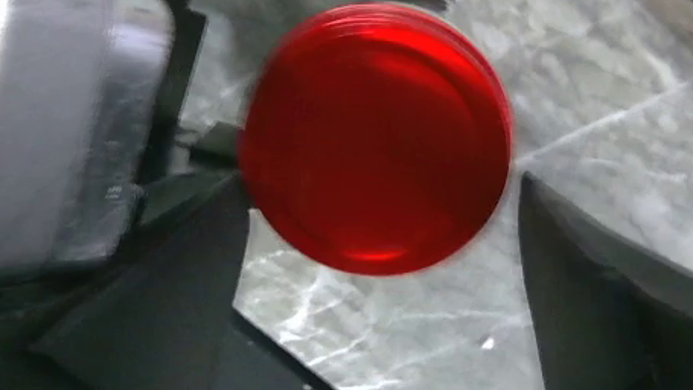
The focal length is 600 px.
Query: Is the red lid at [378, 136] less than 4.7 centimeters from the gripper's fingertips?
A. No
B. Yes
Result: B
